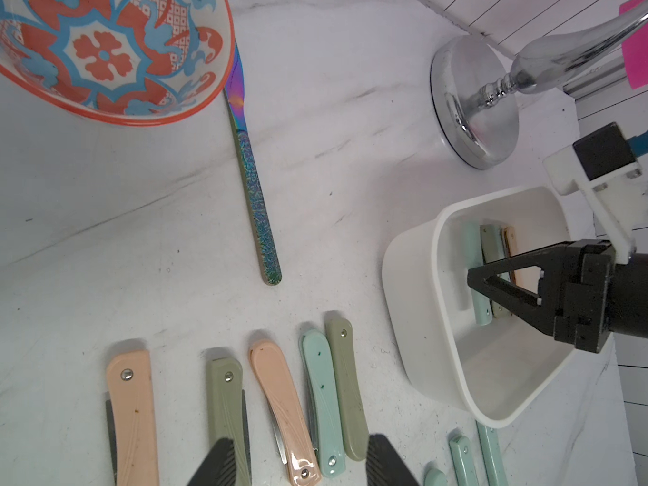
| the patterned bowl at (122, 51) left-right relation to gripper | left |
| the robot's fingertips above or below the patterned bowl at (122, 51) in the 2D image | below |
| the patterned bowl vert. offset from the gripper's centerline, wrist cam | 11.0 cm up |
